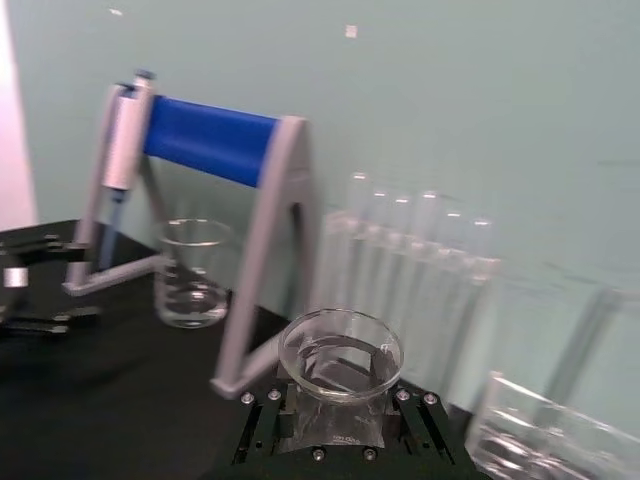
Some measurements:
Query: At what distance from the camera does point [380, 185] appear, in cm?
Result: I'd estimate 42.0 centimetres.
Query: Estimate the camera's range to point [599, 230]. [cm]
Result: It's about 31.7 centimetres away.
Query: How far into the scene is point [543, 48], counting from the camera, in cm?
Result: Somewhere near 31.0 centimetres.
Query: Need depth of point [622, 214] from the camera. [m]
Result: Around 0.306 metres.
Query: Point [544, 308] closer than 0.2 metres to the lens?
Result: no
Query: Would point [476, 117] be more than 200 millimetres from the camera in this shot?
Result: yes
